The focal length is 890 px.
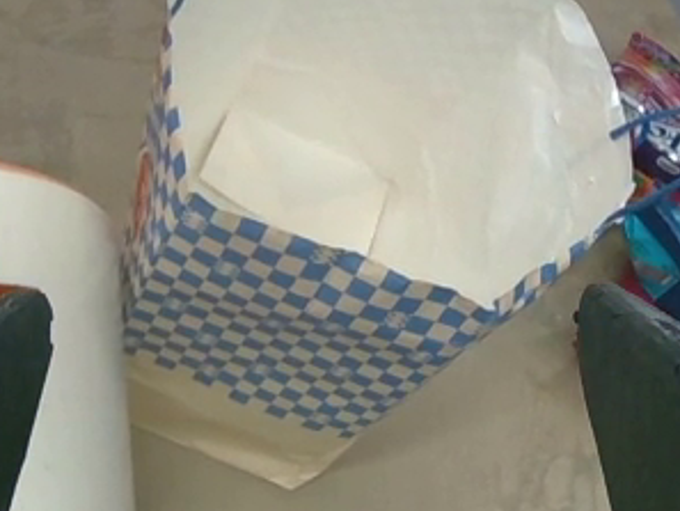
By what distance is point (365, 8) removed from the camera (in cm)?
59.6

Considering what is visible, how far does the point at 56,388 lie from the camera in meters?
0.365

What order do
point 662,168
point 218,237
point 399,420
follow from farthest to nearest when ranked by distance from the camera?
1. point 662,168
2. point 399,420
3. point 218,237

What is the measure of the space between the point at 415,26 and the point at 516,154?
0.112 m

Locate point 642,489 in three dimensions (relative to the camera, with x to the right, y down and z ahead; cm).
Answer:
(4.0, 3.1, 12.1)

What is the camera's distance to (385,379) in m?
0.472

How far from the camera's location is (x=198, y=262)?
1.336 feet

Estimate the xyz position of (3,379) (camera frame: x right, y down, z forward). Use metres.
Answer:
(-0.048, 0.017, 0.130)

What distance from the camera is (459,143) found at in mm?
635

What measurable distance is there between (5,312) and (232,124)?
1.918ft

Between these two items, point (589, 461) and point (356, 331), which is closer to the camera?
point (356, 331)

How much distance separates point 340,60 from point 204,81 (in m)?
0.106

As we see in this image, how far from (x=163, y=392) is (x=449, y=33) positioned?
0.961ft

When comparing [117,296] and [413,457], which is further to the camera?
[413,457]

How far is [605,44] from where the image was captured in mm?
946

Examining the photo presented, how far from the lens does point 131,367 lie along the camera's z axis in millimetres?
526

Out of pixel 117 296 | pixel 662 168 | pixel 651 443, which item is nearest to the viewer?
pixel 651 443

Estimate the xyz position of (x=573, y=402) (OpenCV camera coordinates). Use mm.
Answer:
(190, 118, 735)

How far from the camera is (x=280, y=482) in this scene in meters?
0.618

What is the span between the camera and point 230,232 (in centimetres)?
38.0

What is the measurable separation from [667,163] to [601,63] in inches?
12.83

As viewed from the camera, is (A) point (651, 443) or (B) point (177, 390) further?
(B) point (177, 390)

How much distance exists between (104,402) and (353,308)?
11.6 centimetres
